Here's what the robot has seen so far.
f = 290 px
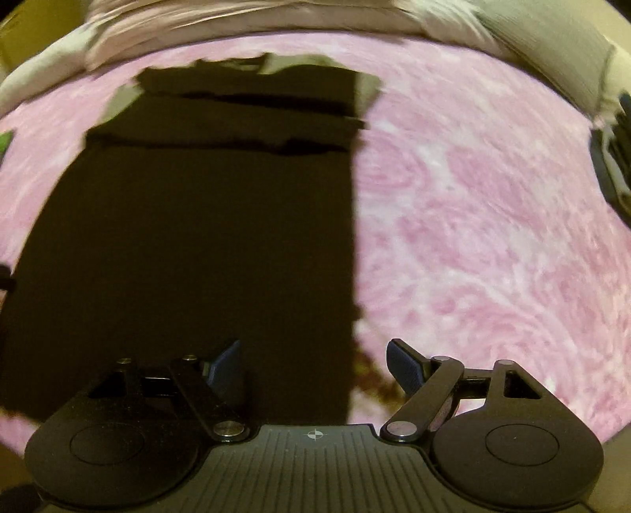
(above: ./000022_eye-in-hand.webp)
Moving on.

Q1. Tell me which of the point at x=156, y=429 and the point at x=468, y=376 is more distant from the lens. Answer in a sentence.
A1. Of the point at x=156, y=429 and the point at x=468, y=376, the camera is farther from the point at x=468, y=376.

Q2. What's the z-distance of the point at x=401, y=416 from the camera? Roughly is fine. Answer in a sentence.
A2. The camera depth at the point at x=401, y=416 is 6 cm.

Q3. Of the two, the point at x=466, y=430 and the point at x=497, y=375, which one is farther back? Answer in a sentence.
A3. Of the pair the point at x=466, y=430 and the point at x=497, y=375, the one farther out is the point at x=497, y=375.

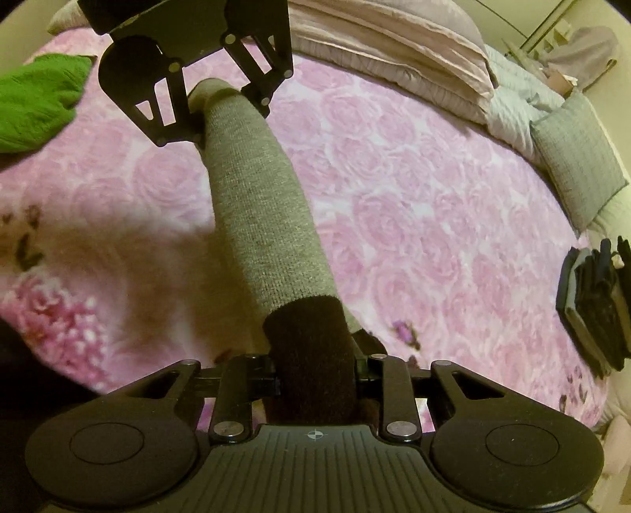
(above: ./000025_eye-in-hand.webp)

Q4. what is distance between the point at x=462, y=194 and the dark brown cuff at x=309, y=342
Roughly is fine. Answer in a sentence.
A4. As the crow flies, the point at x=462, y=194 to the dark brown cuff at x=309, y=342 is 56 cm.

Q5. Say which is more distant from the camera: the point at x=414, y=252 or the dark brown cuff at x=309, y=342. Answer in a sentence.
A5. Seen from the camera, of the point at x=414, y=252 and the dark brown cuff at x=309, y=342 the further one is the point at x=414, y=252.

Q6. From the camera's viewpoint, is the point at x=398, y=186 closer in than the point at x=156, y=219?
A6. No.

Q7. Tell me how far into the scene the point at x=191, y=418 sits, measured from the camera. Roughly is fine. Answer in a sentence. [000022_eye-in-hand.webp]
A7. From the look of it, the point at x=191, y=418 is 6 cm from the camera.

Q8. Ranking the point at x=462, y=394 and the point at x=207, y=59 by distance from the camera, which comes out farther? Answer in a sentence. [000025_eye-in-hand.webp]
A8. Of the point at x=462, y=394 and the point at x=207, y=59, the one farther from the camera is the point at x=207, y=59.

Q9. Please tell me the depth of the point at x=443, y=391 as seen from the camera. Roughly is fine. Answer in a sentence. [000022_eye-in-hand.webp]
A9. Measured from the camera, the point at x=443, y=391 is 7 cm away.

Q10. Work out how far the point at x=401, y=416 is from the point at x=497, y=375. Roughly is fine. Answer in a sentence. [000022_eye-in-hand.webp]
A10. Taking depth into account, the point at x=401, y=416 and the point at x=497, y=375 are 4 cm apart.

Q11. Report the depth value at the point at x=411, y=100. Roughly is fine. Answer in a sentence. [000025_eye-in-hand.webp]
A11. The point at x=411, y=100 sits 61 cm from the camera.

